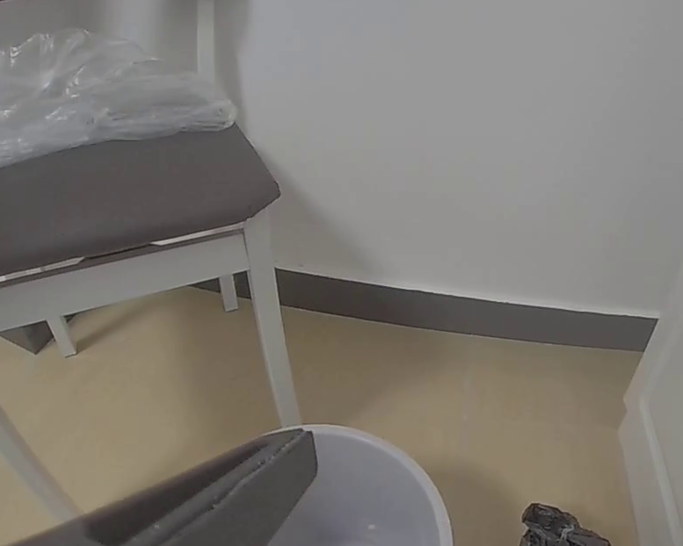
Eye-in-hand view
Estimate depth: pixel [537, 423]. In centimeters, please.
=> 69.7 cm
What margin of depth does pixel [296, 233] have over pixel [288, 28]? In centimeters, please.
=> 22.0 cm
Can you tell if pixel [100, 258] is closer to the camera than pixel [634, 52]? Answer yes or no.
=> Yes
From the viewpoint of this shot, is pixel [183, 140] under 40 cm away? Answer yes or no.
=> No
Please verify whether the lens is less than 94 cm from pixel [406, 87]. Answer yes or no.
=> Yes
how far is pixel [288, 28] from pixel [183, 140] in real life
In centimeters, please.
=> 27.3 cm
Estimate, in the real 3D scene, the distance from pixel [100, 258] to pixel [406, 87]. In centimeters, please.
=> 47.0 cm
